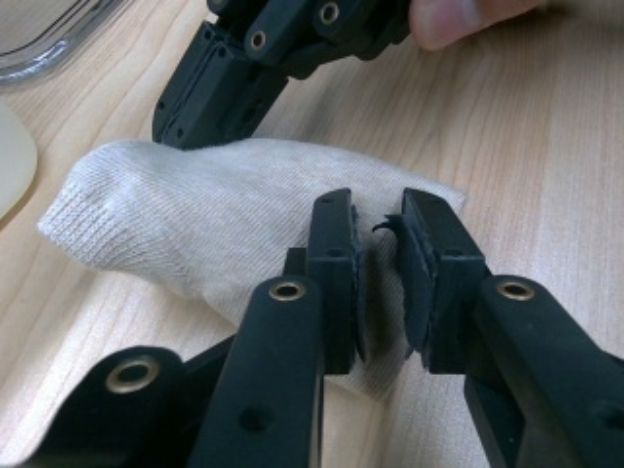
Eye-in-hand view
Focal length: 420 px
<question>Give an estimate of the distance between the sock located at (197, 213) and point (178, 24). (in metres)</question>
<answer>It comes to 0.141 metres.</answer>
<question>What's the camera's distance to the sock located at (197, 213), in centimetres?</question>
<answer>Depth: 9.2 centimetres.</answer>
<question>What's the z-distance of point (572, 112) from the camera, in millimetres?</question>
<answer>About 149 millimetres.</answer>
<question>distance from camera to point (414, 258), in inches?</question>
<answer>Around 3.2 inches.</answer>
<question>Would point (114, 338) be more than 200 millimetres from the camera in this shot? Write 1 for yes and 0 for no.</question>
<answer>0</answer>
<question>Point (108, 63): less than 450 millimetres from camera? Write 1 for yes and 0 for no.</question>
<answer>1</answer>
